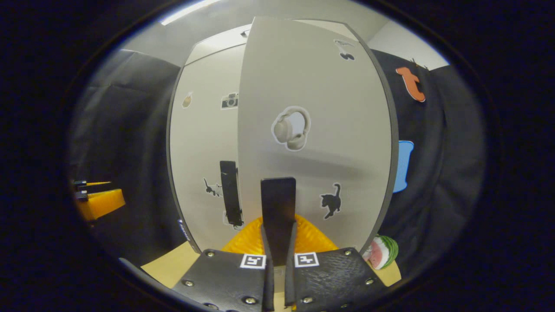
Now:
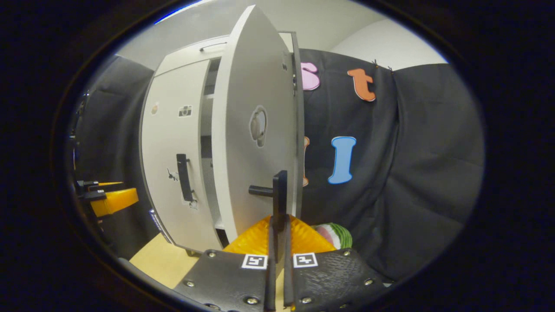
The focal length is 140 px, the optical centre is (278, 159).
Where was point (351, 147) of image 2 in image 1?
[409, 153]
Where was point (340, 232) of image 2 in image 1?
[390, 244]
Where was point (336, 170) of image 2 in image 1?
[397, 178]
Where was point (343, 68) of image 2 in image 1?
[390, 66]
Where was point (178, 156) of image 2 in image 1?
[224, 164]
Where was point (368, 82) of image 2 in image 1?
[416, 82]
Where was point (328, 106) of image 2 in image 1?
hidden
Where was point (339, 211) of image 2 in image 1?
[390, 221]
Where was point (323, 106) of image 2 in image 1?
hidden
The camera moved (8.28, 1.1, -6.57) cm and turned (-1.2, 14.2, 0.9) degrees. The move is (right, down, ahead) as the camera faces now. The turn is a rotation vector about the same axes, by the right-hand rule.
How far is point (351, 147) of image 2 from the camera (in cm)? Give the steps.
In image 1: (409, 153)
Lens distortion: too large to triangulate
Estimated depth ≈ 50.5 cm
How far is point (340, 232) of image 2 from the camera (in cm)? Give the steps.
In image 1: (390, 244)
Lens distortion: too large to triangulate
Estimated depth ≈ 41.4 cm
